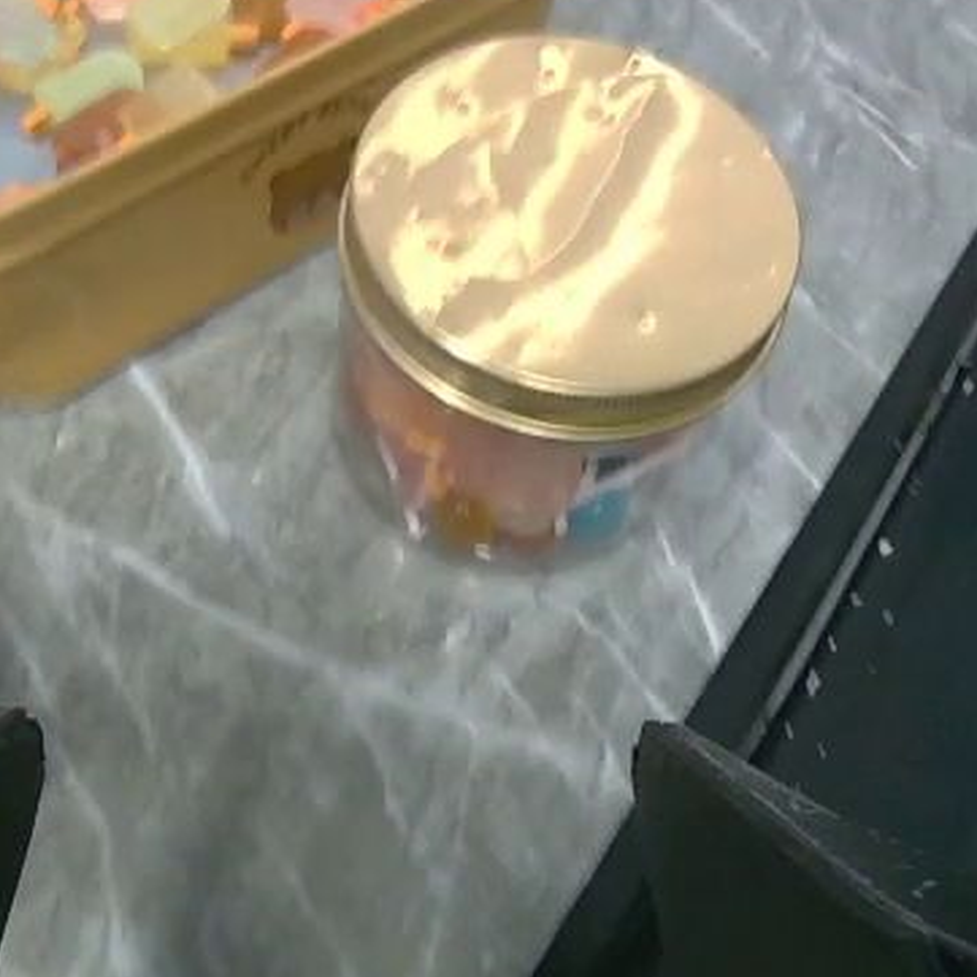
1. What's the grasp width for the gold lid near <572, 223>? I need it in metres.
0.080 meters
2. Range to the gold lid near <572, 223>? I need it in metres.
0.191 meters
